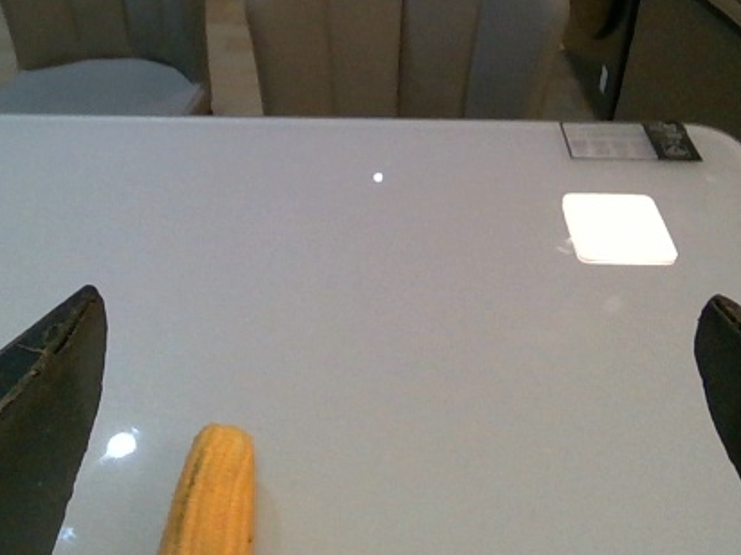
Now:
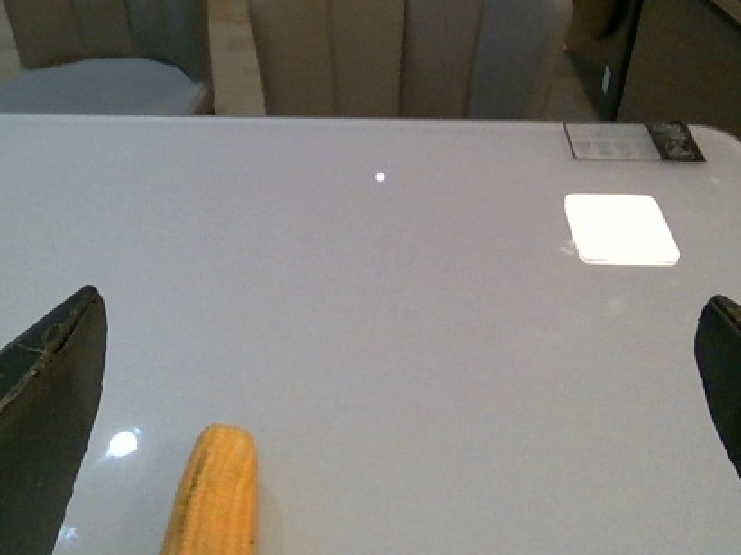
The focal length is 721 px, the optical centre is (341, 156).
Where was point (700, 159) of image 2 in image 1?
[697, 158]
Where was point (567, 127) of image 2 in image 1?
[563, 126]
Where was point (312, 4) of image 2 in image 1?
[310, 5]
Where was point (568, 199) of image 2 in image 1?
[566, 198]
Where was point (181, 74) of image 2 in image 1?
[178, 75]
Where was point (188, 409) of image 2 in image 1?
[186, 409]
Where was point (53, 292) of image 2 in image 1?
[52, 293]
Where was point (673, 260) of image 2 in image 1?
[671, 259]
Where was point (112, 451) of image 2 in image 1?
[111, 451]
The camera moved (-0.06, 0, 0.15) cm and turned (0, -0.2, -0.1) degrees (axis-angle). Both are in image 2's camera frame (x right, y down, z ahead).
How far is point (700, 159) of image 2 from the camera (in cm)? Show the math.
Same point in image 1: (697, 158)
Lens distortion: small
With the camera's turn undone = (697, 158) rotated by (0, 0.2, 0.1) degrees = (700, 159)
Shift in x = 700 - 700 = 0 px, too small to triangulate
Estimated depth ≈ 75.5 cm
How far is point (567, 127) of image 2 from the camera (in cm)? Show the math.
Same point in image 1: (563, 126)
Lens distortion: small
With the camera's turn undone = (563, 126) rotated by (0, 0.2, 0.1) degrees = (566, 126)
Shift in x = 566 - 567 = -1 px, too small to triangulate
Estimated depth ≈ 82.4 cm
